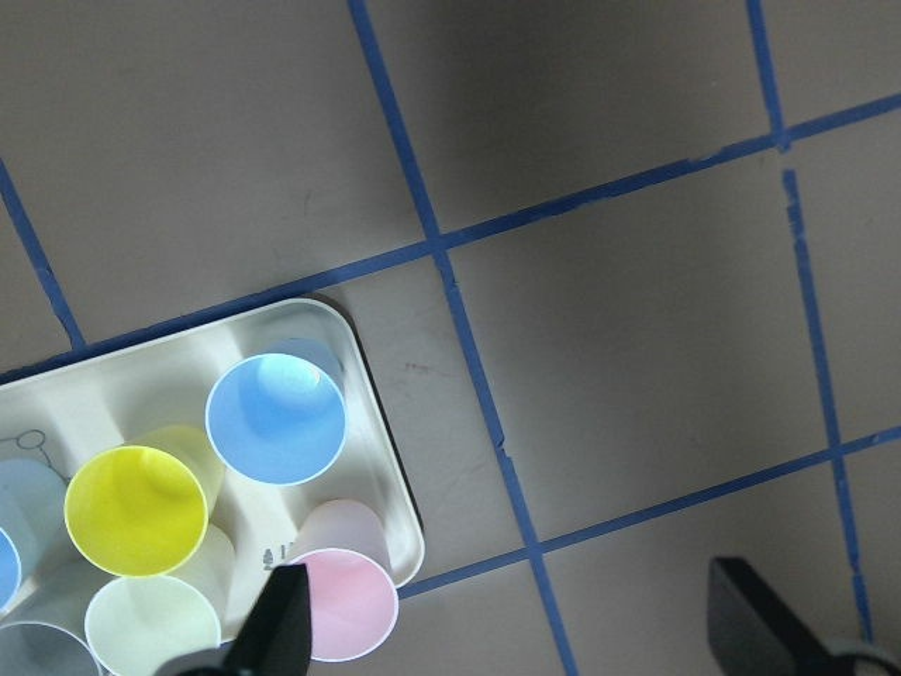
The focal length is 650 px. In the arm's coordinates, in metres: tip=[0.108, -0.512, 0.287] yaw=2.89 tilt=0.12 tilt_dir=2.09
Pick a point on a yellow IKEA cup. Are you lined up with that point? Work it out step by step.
Yellow IKEA cup: at (142, 499)
Going straight down, the gripper lands at: (438, 341)
Offset right in the image ≈ -0.194 m
Offset up in the image ≈ -0.089 m
Image right, in the arm's axes = (cos(yaw), sin(yaw)) = (cos(2.89), sin(2.89)) = (-0.969, 0.249)
Image up, in the arm's axes = (-sin(yaw), cos(yaw)) = (-0.249, -0.969)
Move = offset right · image right + offset up · image up = -0.194 · (-0.969, 0.249) + (-0.089) · (-0.249, -0.969) = (0.210, 0.038) m
New position = tip + move = (0.108, -0.512) + (0.210, 0.038) = (0.318, -0.474) m
Distance to move = √(0.210² + 0.038²) = 0.213 m
Lined up (within 0.02 m)? 0.213 ≥ 0.02, so no
